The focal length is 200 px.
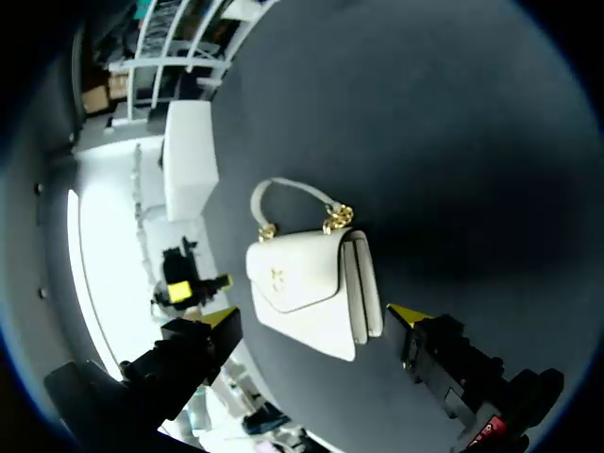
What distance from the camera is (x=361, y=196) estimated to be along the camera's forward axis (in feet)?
0.652

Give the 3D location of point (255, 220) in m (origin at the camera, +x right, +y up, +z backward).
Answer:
(-0.109, 0.026, -0.374)

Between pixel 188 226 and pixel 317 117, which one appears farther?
pixel 188 226

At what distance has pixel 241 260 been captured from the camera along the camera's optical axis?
47.4 centimetres

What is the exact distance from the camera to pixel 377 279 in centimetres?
20.2

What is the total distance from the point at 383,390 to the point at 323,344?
14.2 centimetres

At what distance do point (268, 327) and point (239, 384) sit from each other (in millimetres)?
2655

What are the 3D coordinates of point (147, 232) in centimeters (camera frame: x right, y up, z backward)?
(-231.7, 2.1, -211.6)

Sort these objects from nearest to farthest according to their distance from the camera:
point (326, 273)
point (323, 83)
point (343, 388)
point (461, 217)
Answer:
point (461, 217) → point (326, 273) → point (323, 83) → point (343, 388)

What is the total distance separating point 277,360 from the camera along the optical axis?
1.537 ft

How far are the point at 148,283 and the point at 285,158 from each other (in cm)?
208.1

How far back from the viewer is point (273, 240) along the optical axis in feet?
0.849

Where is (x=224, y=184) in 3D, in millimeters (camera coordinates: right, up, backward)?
(-227, 128, -470)

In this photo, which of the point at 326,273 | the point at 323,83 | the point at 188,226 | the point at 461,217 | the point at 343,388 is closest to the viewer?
the point at 461,217

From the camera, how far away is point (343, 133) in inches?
7.75

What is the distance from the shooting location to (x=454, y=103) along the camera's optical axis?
0.353 feet

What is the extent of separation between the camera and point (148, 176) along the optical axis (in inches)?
86.87

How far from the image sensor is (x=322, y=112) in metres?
0.211

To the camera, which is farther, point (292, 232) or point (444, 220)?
point (292, 232)

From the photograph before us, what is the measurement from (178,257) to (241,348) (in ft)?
2.093

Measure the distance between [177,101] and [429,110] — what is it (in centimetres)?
67.0

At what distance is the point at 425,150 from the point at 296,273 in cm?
17.3

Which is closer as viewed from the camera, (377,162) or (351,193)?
(377,162)
